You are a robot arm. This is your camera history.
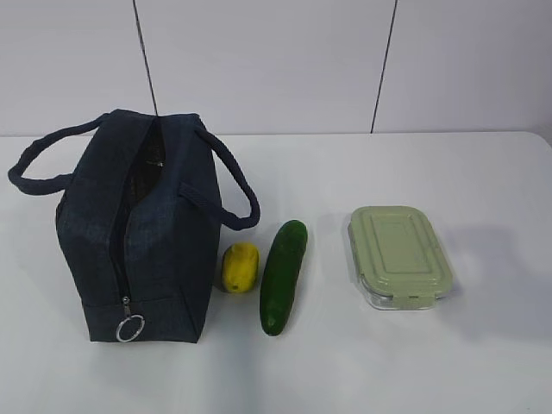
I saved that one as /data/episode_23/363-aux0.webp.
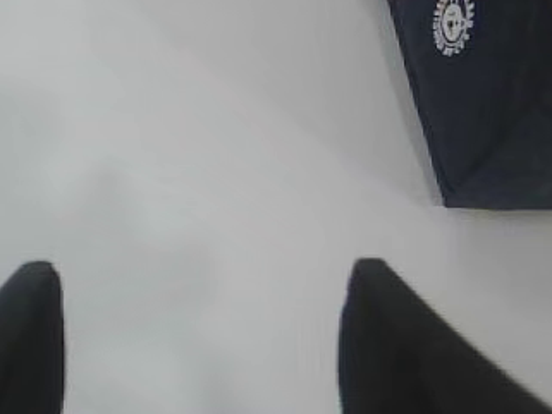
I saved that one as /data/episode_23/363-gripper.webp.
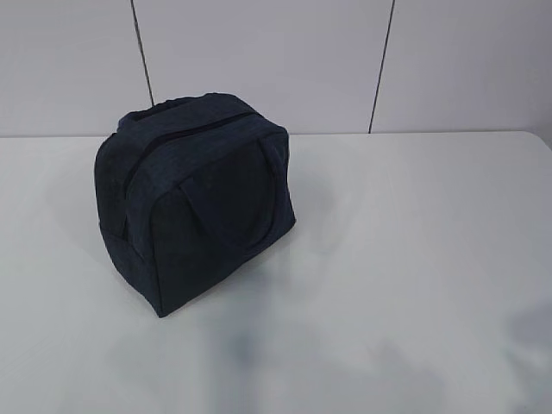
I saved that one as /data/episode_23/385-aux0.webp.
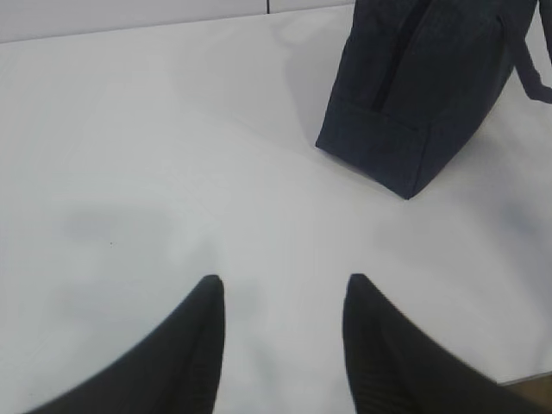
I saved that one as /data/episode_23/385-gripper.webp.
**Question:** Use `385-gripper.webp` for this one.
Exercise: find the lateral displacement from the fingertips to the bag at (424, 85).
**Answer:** I'd say 12.3 centimeters right.

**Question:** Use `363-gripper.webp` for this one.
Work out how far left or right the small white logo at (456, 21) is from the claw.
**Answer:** 12.5 centimeters right, roughly.

